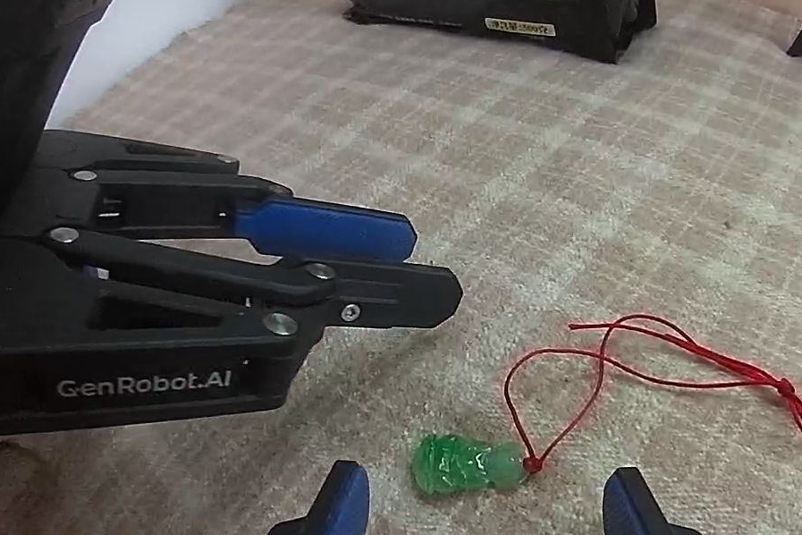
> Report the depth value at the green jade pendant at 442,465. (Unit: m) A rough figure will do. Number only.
0.14
